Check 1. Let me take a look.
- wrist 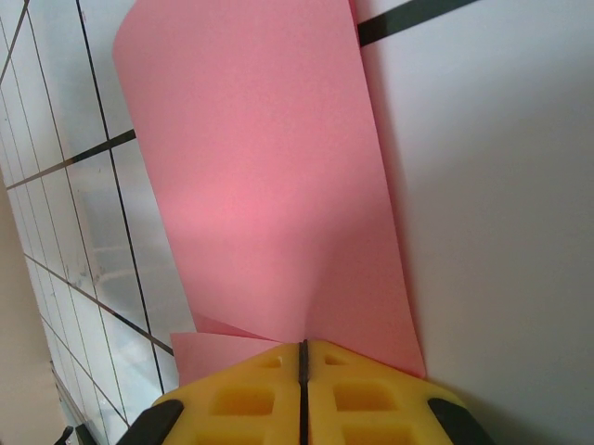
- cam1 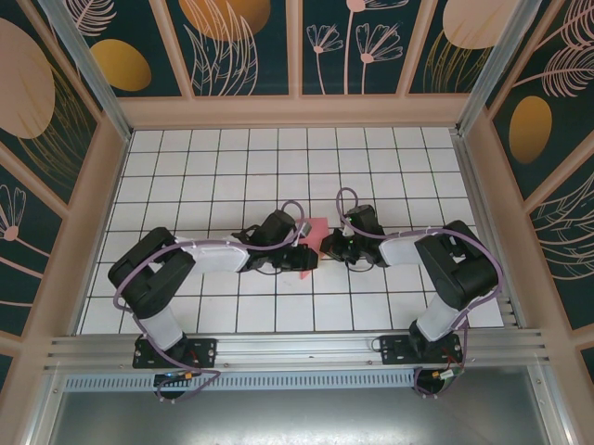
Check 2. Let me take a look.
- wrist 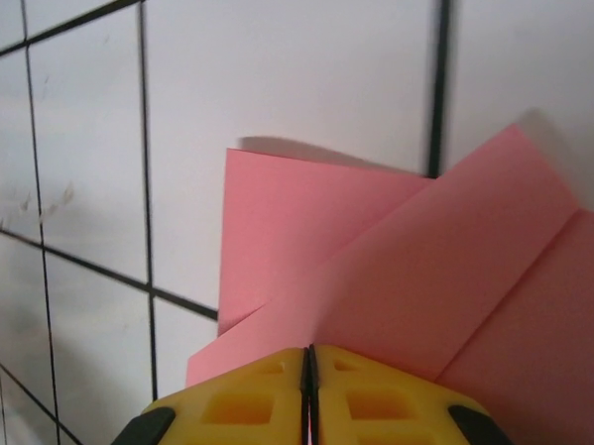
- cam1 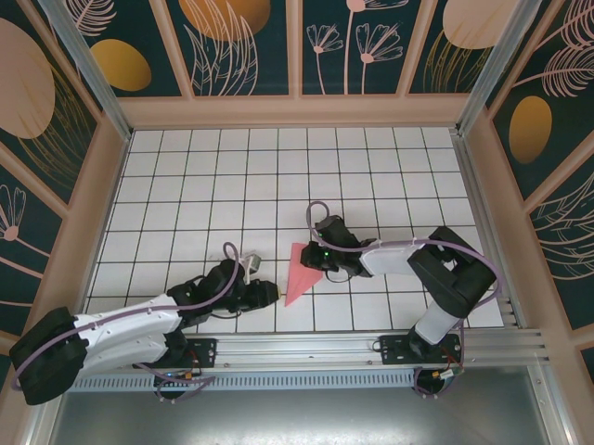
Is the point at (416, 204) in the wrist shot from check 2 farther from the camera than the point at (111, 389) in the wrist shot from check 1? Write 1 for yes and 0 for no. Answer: 0
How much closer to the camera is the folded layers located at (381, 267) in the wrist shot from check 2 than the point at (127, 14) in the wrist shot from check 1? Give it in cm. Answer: 5.0 cm.
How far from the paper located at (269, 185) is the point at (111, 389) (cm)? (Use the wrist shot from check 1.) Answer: Approx. 28.6 cm.
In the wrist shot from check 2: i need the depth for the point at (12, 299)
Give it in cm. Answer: Approx. 24.4 cm.
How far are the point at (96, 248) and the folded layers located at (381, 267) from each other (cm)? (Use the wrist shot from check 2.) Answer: Approx. 13.3 cm.
